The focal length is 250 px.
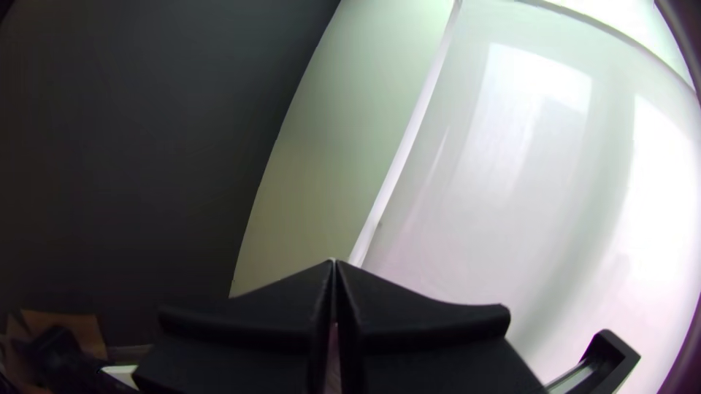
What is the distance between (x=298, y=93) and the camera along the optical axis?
955 millimetres

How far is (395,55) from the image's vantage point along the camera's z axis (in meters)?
0.673

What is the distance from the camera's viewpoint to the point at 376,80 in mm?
715

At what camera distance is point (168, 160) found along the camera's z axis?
709mm

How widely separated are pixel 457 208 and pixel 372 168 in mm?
267

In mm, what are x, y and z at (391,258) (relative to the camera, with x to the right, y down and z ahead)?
(157, 152, 649)

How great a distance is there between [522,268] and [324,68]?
0.915 metres

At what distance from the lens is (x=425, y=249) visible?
1.937 feet

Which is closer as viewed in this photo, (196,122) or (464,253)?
(464,253)

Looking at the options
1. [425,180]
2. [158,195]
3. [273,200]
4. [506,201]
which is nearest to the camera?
[506,201]

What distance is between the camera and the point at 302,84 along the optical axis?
94.4 centimetres

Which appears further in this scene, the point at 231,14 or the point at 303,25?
the point at 303,25

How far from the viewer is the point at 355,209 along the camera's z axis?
733 mm

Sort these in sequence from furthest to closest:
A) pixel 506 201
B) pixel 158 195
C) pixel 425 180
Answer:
1. pixel 158 195
2. pixel 425 180
3. pixel 506 201

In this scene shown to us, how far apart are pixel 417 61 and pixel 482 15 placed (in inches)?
10.62

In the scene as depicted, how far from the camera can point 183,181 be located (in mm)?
782

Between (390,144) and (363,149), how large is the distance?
0.296 ft

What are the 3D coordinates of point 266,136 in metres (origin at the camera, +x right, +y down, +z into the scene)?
(-0.264, -0.265, 0.965)

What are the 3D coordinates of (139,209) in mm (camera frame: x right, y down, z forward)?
(-668, 25, 685)

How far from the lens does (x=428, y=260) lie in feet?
1.911

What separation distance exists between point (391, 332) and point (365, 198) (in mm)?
680

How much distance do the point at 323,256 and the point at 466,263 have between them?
44.3 centimetres

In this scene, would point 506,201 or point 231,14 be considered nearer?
point 506,201
